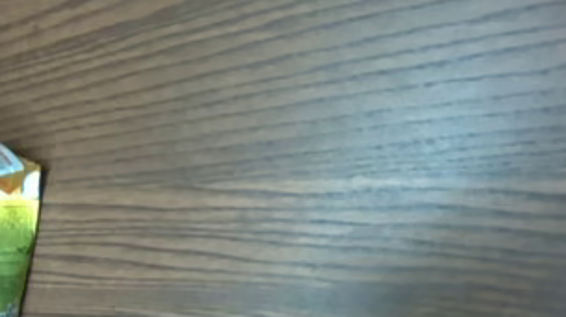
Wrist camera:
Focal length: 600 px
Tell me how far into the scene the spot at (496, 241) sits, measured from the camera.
~291 mm
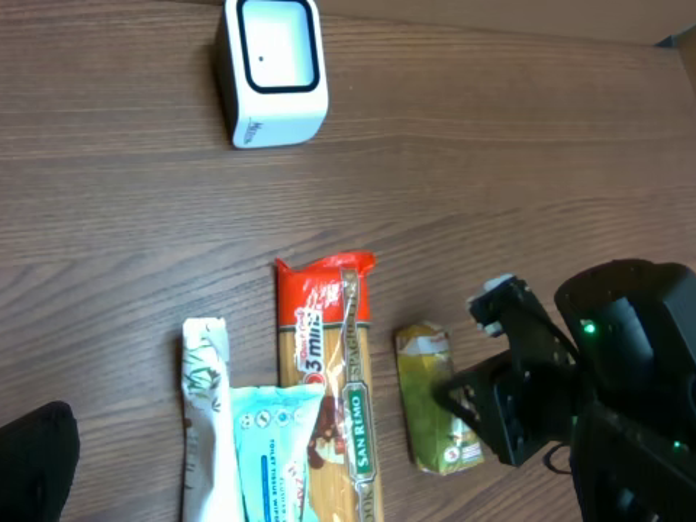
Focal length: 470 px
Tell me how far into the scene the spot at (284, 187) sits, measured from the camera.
~465 mm
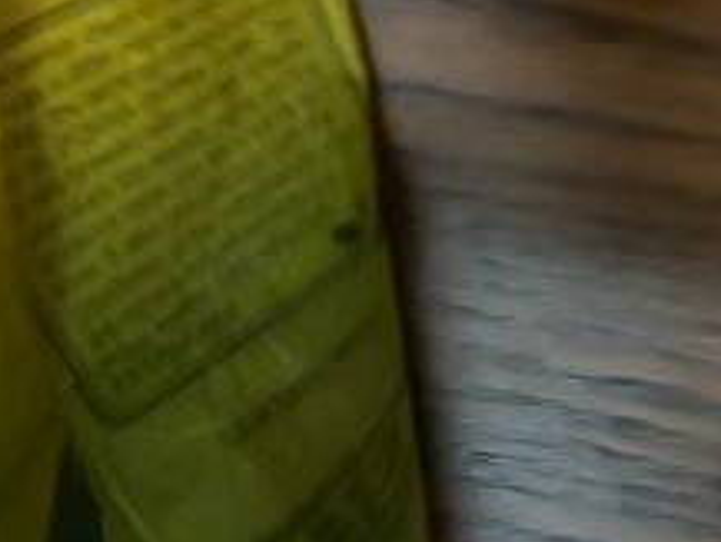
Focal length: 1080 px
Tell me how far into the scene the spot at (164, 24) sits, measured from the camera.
~74 mm
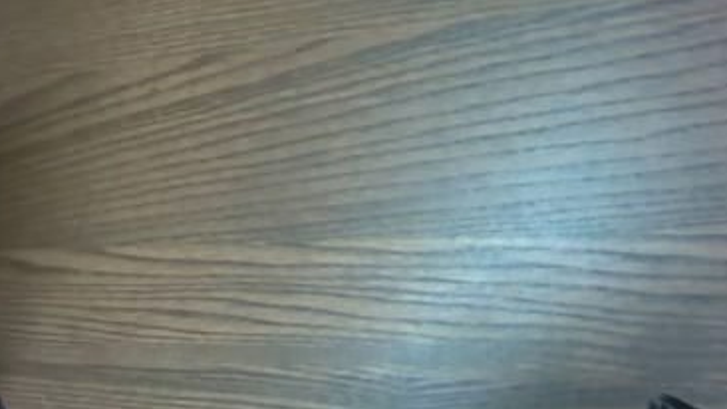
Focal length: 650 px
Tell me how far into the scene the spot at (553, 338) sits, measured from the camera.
~324 mm
